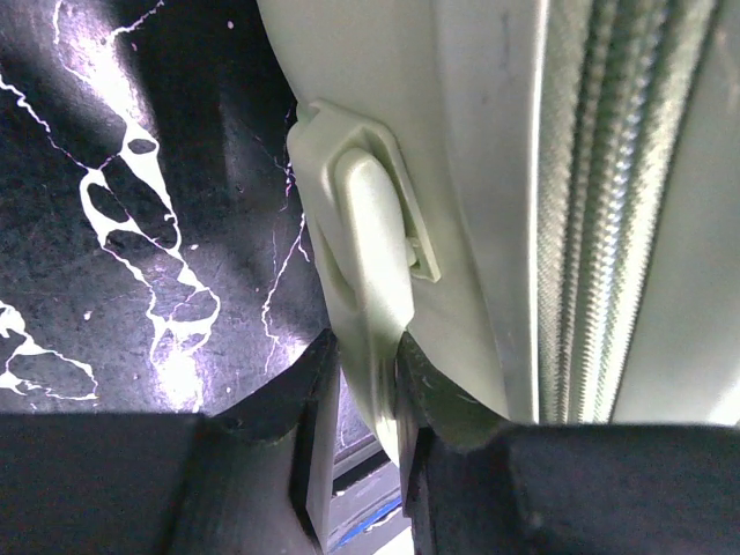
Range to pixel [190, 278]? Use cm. 16.1 cm
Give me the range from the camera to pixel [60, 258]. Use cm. 13.1 cm
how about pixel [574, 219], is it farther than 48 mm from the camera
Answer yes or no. Yes
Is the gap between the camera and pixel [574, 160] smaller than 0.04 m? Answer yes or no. No
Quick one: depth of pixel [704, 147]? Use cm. 7.1 cm
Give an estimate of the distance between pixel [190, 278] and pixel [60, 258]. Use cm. 4.0 cm
